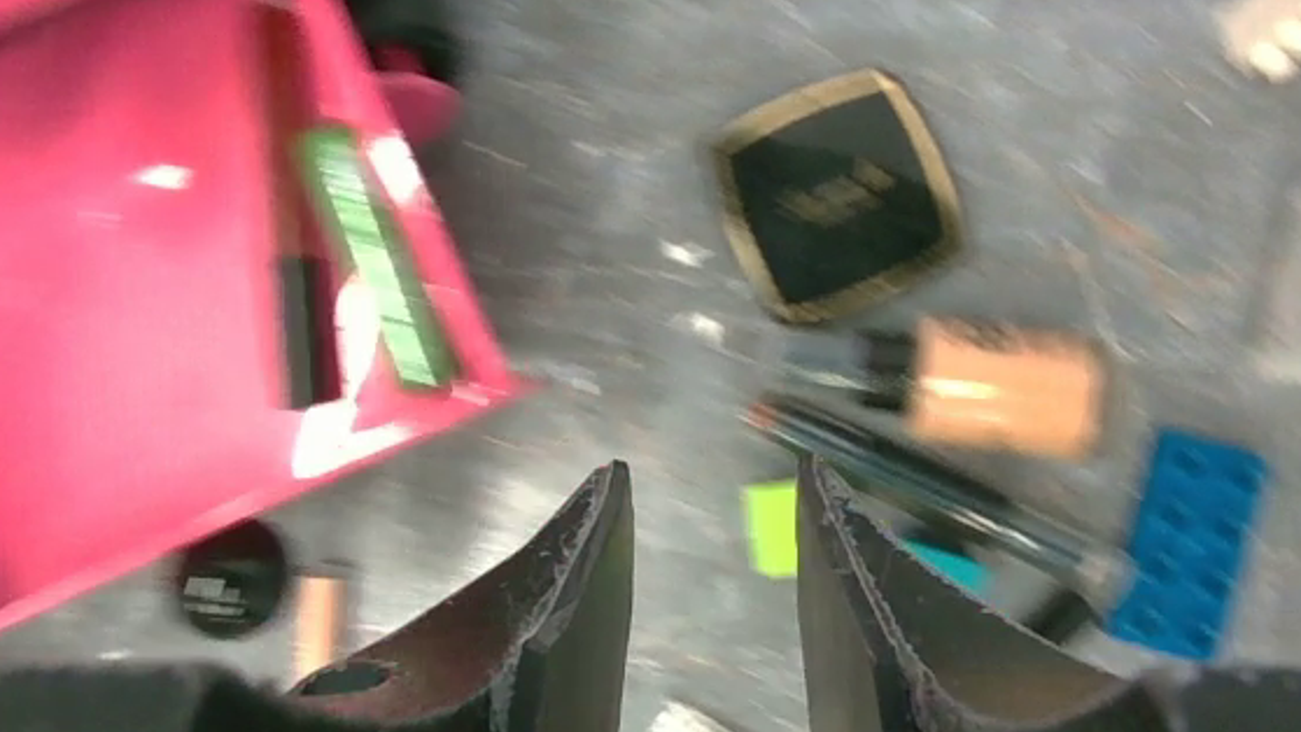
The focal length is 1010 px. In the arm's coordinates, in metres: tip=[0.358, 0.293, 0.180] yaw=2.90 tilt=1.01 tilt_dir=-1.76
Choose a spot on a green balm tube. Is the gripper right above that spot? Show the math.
Green balm tube: pixel (355, 217)
Where the gripper would land: (757, 491)
Offset right in the picture ≈ -0.095 m
Offset up in the picture ≈ 0.066 m
Picture right, in the arm's axes = (cos(yaw), sin(yaw)) = (cos(2.90), sin(2.90)) = (-0.971, 0.239)
Picture up, in the arm's axes = (-sin(yaw), cos(yaw)) = (-0.239, -0.971)
Move = offset right × picture right + offset up × picture up = -0.095 × (-0.971, 0.239) + 0.066 × (-0.239, -0.971) = (0.076, -0.087) m
Goal = tip + move = (0.358, 0.293) + (0.076, -0.087) = (0.434, 0.206) m
Distance to move = √(0.076² + (-0.087)²) = 0.116 m
Lined up (within 0.02 m)? 0.116 ≥ 0.02, so no
